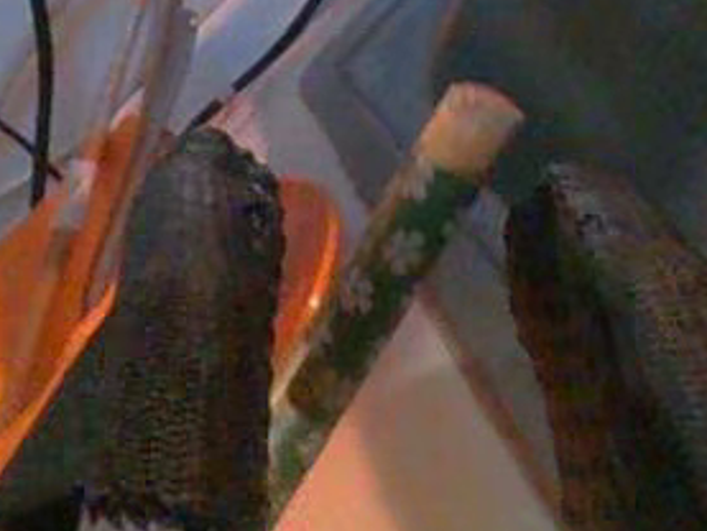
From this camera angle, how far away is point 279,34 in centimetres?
48.7

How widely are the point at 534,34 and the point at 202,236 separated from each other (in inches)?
13.30

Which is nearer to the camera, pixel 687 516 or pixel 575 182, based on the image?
pixel 687 516

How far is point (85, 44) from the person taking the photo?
1.570 ft

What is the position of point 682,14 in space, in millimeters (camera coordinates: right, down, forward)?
(136, -103, 424)

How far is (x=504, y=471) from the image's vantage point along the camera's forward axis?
219mm

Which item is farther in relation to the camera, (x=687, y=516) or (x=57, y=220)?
(x=57, y=220)

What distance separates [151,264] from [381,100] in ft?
1.02

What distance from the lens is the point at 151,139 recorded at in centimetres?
34.7

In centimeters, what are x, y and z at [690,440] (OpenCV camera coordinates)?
(2.1, 1.1, 6.5)

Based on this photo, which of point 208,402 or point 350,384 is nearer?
point 208,402

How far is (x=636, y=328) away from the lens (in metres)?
0.07

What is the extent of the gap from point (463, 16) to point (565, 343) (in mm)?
322

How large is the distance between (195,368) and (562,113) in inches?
13.51

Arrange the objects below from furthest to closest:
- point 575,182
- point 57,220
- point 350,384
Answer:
point 57,220 > point 350,384 > point 575,182

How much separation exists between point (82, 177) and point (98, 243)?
0.03 meters

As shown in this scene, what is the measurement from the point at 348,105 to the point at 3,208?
7.62 inches

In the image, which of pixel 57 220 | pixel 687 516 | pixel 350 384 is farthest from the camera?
pixel 57 220

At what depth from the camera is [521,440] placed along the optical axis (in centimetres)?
22.0

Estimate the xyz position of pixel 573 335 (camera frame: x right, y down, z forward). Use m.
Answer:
(0.017, 0.006, 0.084)

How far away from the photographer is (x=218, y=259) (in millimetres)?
83

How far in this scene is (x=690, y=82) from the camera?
428 mm

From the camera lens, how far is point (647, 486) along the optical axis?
0.07 meters
